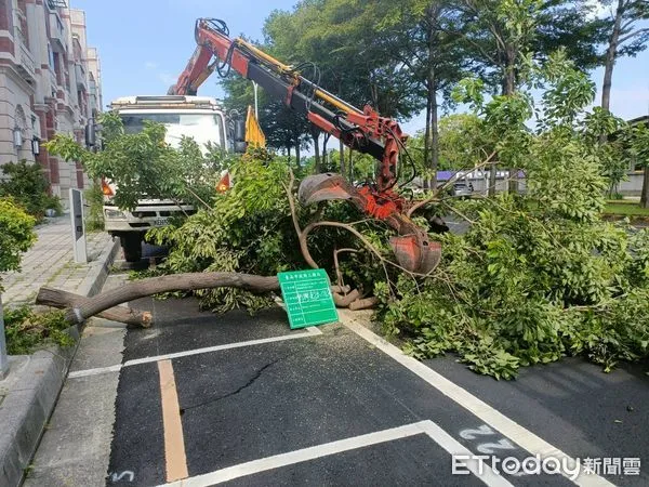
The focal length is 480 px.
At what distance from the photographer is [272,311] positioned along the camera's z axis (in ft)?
18.9

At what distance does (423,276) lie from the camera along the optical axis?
4832 mm

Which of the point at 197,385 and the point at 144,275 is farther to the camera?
the point at 144,275

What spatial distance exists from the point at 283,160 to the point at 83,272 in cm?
364

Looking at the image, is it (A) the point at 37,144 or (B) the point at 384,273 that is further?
(A) the point at 37,144

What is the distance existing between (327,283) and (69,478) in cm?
325

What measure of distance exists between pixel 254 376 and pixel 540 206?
3.22 metres

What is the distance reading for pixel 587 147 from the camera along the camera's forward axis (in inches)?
200

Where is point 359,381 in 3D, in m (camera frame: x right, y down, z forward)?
(0.27, 1.08, 3.71)

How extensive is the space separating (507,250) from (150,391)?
3.08 metres

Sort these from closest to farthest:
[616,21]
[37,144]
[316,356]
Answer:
[316,356], [616,21], [37,144]

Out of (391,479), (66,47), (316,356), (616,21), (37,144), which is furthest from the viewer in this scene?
(66,47)

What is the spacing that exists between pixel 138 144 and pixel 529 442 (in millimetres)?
5447

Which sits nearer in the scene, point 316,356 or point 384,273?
point 316,356

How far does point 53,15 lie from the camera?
2817cm

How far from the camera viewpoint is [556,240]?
177 inches

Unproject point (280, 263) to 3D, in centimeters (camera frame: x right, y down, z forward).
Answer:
(-55, 25, 600)

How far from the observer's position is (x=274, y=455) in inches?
108

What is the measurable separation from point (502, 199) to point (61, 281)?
230 inches

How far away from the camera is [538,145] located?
194 inches

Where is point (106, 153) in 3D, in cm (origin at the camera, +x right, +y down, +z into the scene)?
(-290, -120, 633)

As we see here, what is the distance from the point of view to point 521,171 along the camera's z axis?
5.10 m

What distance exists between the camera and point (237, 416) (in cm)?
320
